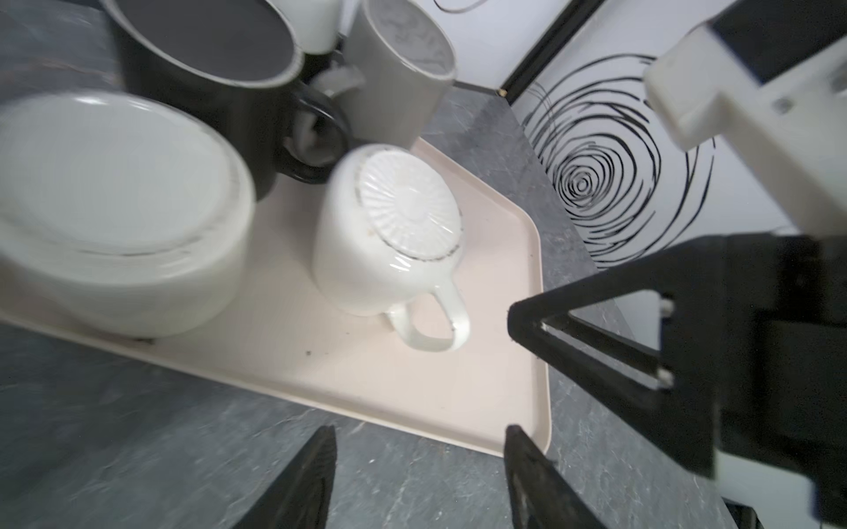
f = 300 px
- If the image is cropped to the columns between its left edge and the black mug at [210, 57]'s center, is the white mug at [389, 239]'s center inside the crop?
- No
- Laying a cloth over one half of the frame, right or left, which half leaves the black mug at [210, 57] uncovered?
- Right
- If one arm comes in from the left edge of the photo and another from the right, which arm is farther from the beige tray at [280, 346], right or left?
- Right
- After spinning the image half a turn, is the beige tray at [280, 346] on the right-hand side?
- Yes
